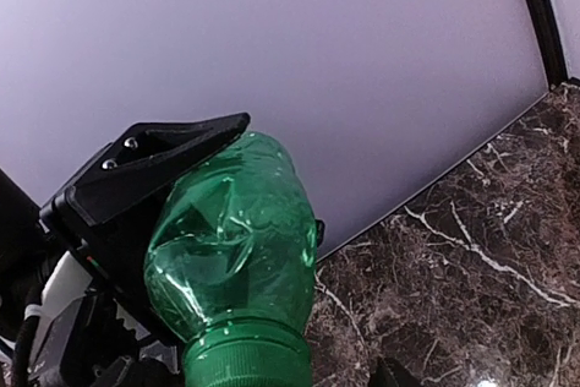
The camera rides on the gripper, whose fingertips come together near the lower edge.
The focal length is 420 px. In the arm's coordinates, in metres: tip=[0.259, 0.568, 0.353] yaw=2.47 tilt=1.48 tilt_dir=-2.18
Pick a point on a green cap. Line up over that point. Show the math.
Green cap: pixel (247, 369)
Going straight down, the gripper lands at: (258, 380)
Error right in the picture: about 0.006 m, ignoring height (the point only appears left of the landing spot because of the viewpoint)
Error up in the picture: about -0.006 m, ignoring height (the point only appears above the landing spot because of the viewpoint)
Picture right, in the arm's axes = (cos(yaw), sin(yaw)) = (cos(2.47), sin(2.47)) = (-0.783, 0.622)
Picture up, in the arm's axes = (-sin(yaw), cos(yaw)) = (-0.622, -0.783)
Move = error right * picture right + error up * picture up = 0.006 * (-0.783, 0.622) + (-0.006) * (-0.622, -0.783) = (-0.001, 0.008) m
New position = tip + move = (0.259, 0.568) + (-0.001, 0.008) = (0.258, 0.576) m
Distance to move = sqrt((-0.001)^2 + 0.008^2) = 0.008 m
Already lined up (within 0.02 m)? 0.008 < 0.02, so yes
